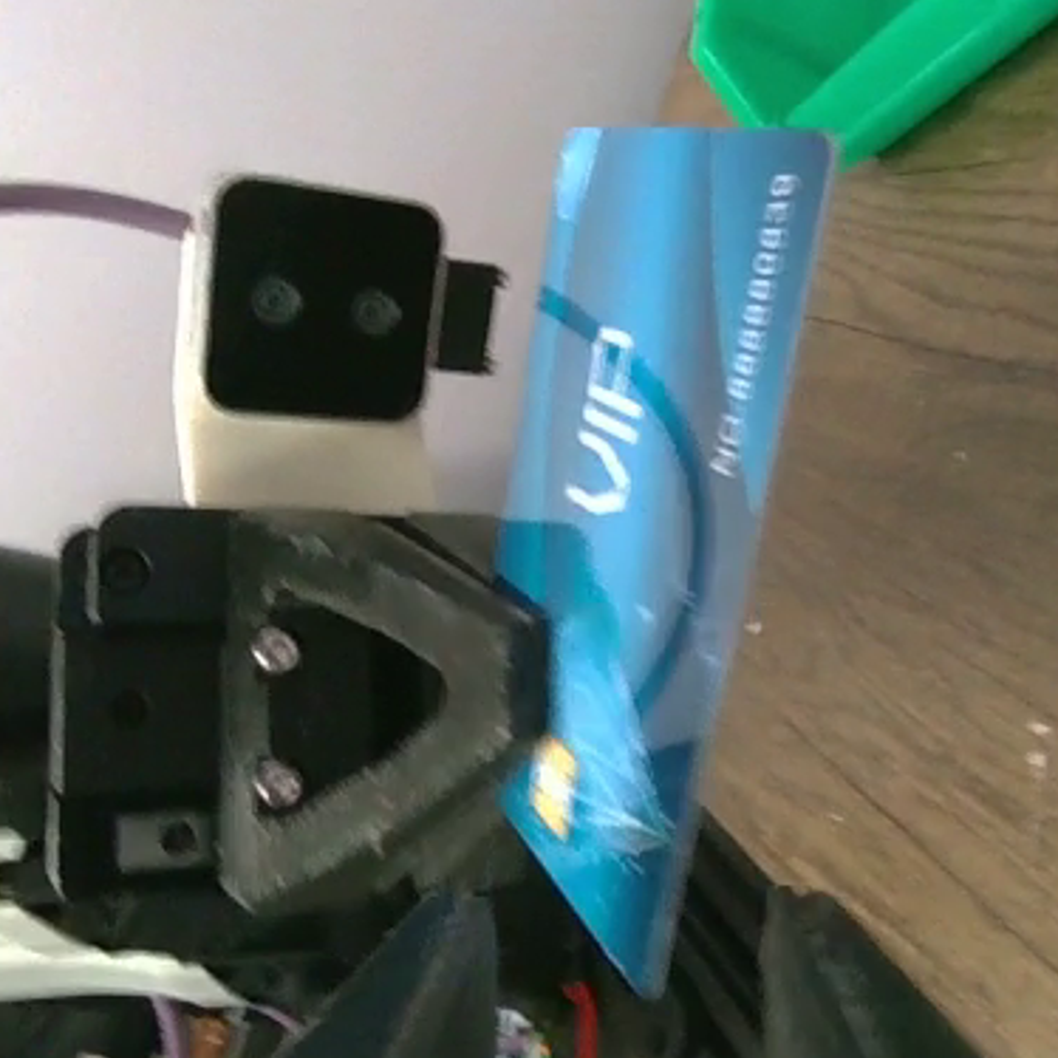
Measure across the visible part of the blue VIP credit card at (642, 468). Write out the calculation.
Real size: about 8.5 cm
Opposite edges: (567, 897), (702, 131)
Size in the image = sqrt((702 - 567)^2 + (897 - 131)^2) = 778 px
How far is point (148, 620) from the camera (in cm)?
18.4
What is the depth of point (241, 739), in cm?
18.1
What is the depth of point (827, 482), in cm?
39.9
